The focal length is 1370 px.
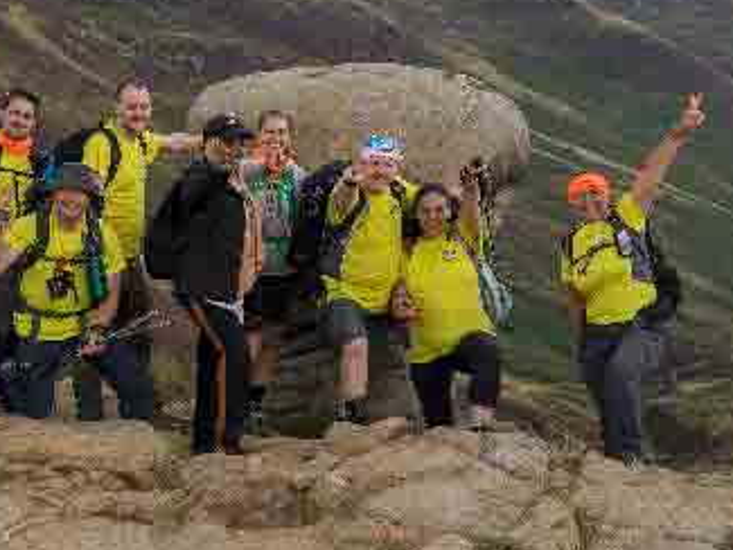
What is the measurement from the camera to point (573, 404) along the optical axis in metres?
77.5

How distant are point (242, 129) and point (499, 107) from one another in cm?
1085

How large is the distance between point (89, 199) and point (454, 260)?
358 centimetres

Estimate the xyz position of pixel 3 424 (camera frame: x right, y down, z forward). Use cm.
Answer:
(-341, 141, 1261)

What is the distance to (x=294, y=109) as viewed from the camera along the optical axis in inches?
799

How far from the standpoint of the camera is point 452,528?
10679mm

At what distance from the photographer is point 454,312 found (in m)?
13.3

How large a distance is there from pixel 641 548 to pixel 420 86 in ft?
38.3

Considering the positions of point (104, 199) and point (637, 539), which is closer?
point (637, 539)

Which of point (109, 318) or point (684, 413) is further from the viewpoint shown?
point (684, 413)

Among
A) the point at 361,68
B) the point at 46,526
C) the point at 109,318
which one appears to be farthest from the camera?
the point at 361,68

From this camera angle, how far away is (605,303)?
44.7ft

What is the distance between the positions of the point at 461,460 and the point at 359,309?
2.06 metres

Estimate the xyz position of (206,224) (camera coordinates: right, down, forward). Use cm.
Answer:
(-138, -44, 1169)

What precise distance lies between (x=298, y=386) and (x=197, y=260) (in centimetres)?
525

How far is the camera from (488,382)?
43.9 ft

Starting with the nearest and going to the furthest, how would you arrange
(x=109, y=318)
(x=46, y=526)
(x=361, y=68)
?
(x=46, y=526) → (x=109, y=318) → (x=361, y=68)

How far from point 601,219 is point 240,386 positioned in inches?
161

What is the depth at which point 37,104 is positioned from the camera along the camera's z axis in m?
13.4

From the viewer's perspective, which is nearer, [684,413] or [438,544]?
[438,544]

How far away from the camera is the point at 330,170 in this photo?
45.4ft

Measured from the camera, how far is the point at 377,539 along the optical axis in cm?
1035

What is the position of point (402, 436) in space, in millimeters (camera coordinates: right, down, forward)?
(323, 1485, 12710)
